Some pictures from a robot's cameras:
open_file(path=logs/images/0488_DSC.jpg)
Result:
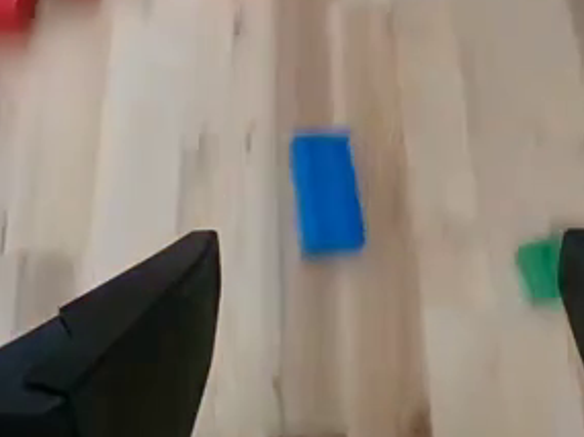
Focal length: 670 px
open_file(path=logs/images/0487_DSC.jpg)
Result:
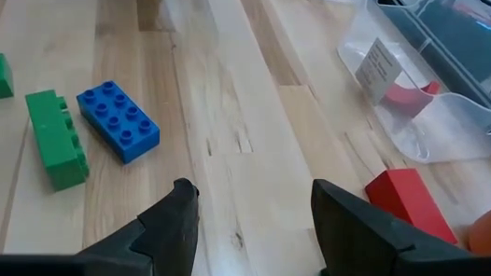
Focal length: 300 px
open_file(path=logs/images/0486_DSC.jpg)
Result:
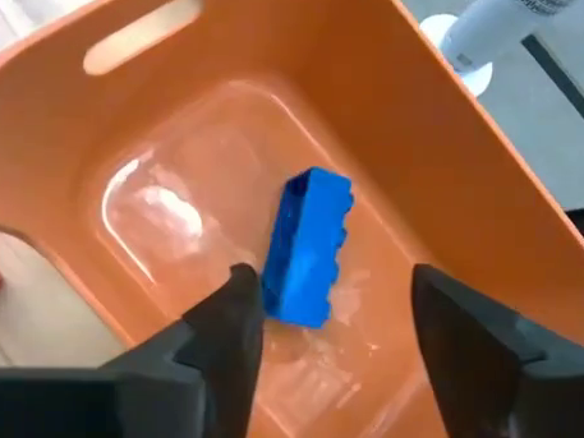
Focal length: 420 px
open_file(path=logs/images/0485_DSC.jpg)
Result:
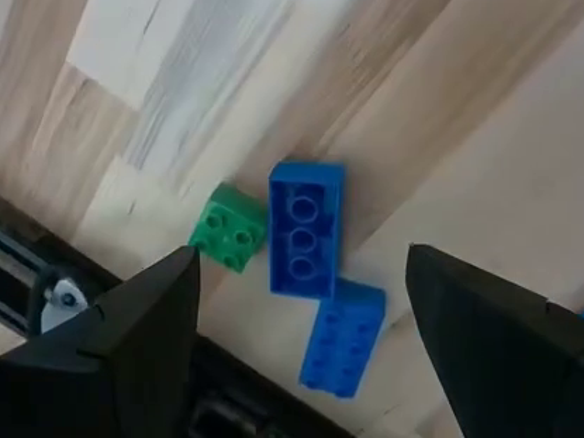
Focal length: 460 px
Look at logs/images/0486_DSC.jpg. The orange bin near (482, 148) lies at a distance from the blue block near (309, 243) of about 7.8 cm.
